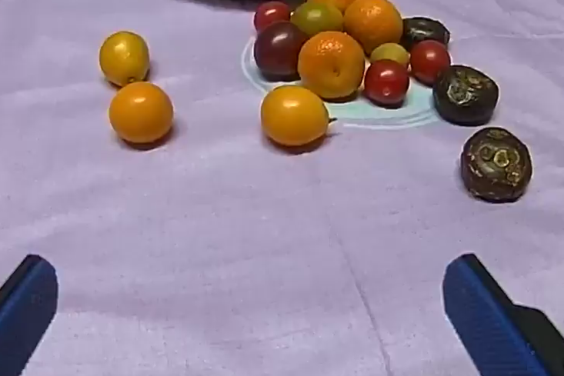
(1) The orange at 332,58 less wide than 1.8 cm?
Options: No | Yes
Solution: No
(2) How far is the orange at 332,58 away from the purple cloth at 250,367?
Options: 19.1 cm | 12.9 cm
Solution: 19.1 cm
